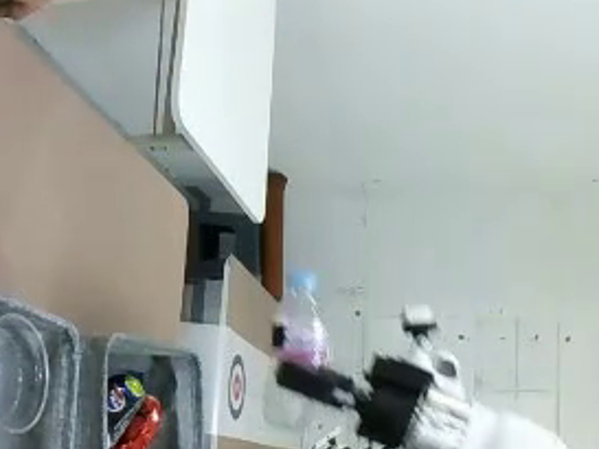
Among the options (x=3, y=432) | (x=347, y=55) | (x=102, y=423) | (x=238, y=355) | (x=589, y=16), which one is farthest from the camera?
(x=347, y=55)

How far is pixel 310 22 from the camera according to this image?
2.56m

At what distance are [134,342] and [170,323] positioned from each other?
30.4cm

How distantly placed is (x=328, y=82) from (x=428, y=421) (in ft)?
7.40

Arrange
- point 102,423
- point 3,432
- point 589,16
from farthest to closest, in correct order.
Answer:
point 589,16, point 102,423, point 3,432

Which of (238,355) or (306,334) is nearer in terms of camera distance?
(306,334)

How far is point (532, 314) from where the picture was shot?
352.2 centimetres

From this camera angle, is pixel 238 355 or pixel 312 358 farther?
pixel 238 355

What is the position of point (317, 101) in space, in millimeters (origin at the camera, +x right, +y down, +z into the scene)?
(72, -478, 3076)

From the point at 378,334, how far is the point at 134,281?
2671 millimetres

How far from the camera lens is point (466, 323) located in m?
3.57

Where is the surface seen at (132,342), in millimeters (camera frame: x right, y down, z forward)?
(-186, 132, 872)

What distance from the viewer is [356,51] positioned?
2704 mm

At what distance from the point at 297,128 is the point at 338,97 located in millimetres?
337

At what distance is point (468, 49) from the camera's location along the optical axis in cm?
263.0

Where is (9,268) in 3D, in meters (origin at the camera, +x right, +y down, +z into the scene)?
(-0.285, 0.040, 0.751)

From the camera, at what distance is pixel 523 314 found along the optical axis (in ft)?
11.58

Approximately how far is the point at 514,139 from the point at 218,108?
201.5 centimetres

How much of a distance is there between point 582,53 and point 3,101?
7.410 ft

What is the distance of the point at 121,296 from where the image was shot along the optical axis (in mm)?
1017

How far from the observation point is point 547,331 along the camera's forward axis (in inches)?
137.26

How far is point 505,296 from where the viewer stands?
3567 mm

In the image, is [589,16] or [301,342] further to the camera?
[589,16]
